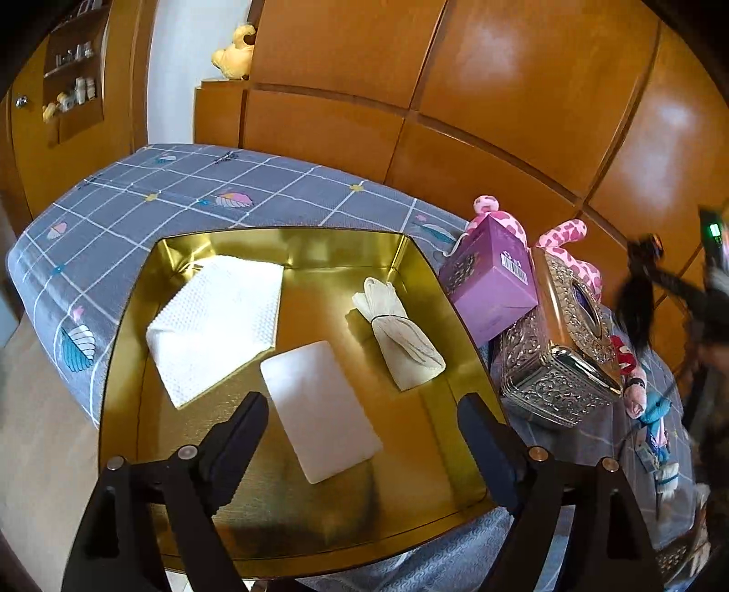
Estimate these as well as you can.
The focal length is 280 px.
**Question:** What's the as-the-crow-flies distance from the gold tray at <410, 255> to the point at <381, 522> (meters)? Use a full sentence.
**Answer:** The Euclidean distance from the gold tray at <410, 255> to the point at <381, 522> measures 0.250 m.

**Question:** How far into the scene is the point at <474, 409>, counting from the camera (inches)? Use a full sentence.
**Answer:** The distance from the camera to the point at <474, 409> is 3.7 in.

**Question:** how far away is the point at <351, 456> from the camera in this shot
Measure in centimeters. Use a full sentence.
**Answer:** The depth of the point at <351, 456> is 16.9 cm.

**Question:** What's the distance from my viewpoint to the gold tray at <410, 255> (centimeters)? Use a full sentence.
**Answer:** Relative to the camera, the gold tray at <410, 255> sits at a depth of 29.1 cm.

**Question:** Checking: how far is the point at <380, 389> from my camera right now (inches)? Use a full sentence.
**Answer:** The point at <380, 389> lies at roughly 8.8 in from the camera.

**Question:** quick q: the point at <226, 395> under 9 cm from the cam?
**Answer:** no

